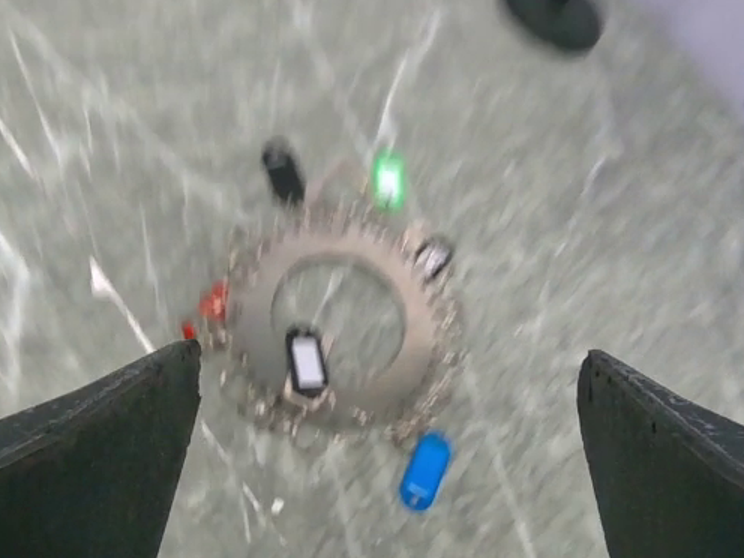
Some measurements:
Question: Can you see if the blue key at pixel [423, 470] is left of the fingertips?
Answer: no

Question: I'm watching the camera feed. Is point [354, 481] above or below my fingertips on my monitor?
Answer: below

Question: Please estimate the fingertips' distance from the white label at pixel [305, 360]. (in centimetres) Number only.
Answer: 24.9

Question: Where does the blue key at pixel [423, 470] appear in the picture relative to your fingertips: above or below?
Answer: below

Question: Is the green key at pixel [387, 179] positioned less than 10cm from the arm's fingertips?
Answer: no

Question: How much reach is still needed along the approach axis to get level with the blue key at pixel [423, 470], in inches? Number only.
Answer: 3.0

